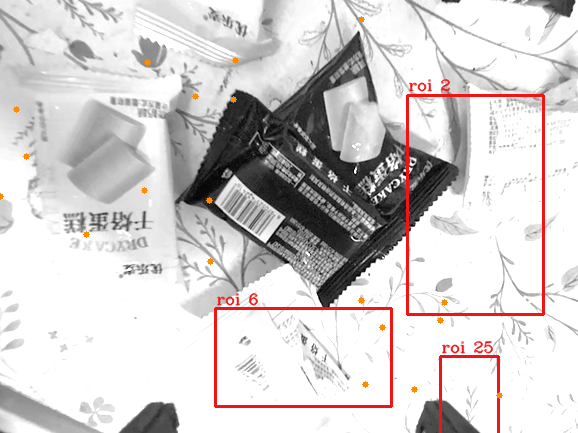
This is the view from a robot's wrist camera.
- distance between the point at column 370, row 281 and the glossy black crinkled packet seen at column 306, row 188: 2.5 in.
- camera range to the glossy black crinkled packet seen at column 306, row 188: 5.4 in.
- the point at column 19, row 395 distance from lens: 5.5 in.
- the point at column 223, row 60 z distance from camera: 5.5 in.
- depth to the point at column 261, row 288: 5.7 in.
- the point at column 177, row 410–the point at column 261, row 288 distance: 2.8 in.
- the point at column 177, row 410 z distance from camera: 6.1 in.
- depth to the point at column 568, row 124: 5.8 in.
